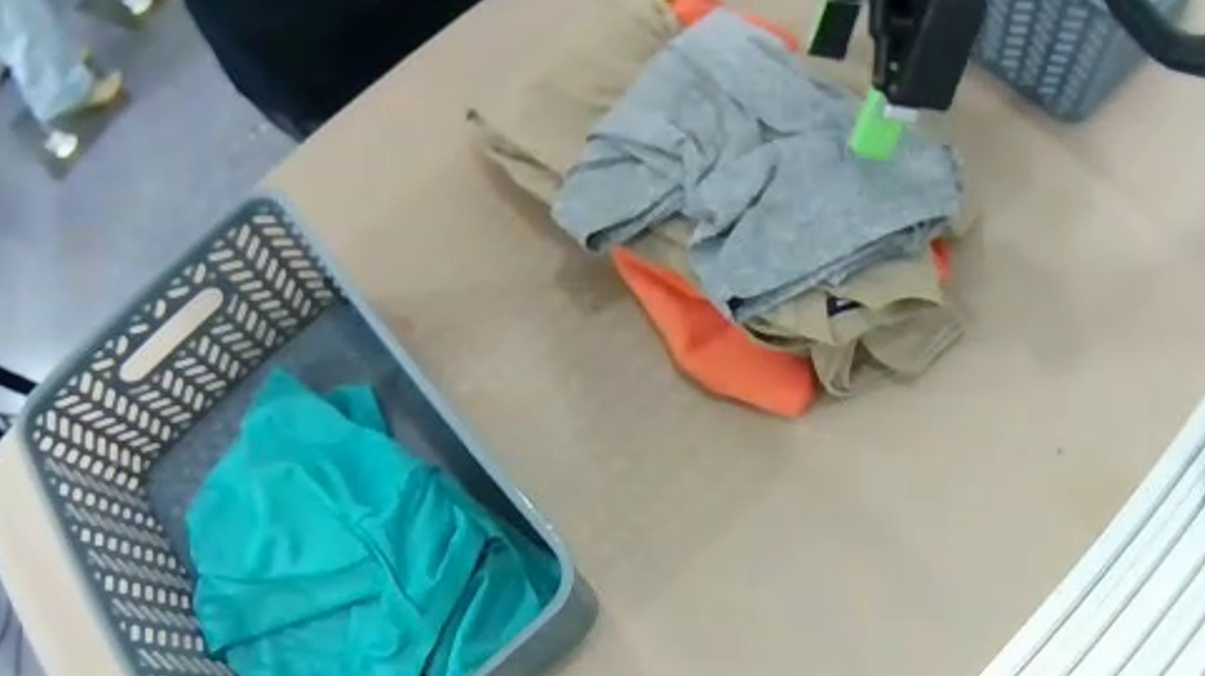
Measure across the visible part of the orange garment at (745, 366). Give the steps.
Physical size ≈ 12.5 cm
Endpoints: (634, 296), (808, 406)
Size in the image = √((808 - 634)² + (406 - 296)²) = 206 px
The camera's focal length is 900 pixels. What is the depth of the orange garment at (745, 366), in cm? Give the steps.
Distance = focal length × physical size / size in the image = 900 × 12.5 / 206 = 54.6 cm
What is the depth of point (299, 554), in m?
0.476
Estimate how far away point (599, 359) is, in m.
0.555
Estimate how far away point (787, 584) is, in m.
0.504
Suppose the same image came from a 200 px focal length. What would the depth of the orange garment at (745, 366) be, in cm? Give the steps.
Distance = focal length × physical size / size in the image = 200 × 12.5 / 206 = 12.1 cm
